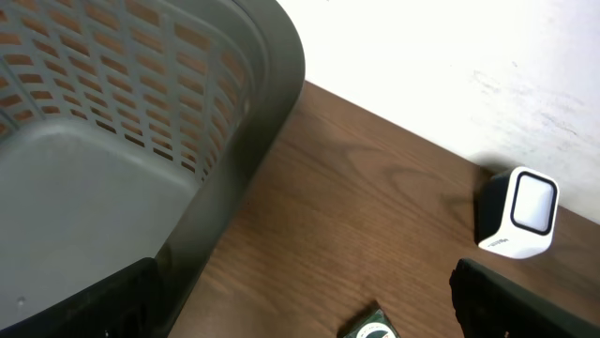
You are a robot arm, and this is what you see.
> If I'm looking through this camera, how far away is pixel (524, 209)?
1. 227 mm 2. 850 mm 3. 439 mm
3
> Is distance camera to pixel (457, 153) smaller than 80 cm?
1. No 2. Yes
2
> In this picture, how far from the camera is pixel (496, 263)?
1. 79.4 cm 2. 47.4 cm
2
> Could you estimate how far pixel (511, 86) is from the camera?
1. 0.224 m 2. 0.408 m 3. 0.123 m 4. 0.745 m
2
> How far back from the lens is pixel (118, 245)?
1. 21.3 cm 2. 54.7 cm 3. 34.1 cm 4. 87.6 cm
3
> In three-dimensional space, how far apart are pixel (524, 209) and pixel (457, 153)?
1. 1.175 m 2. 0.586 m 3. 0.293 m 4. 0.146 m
4
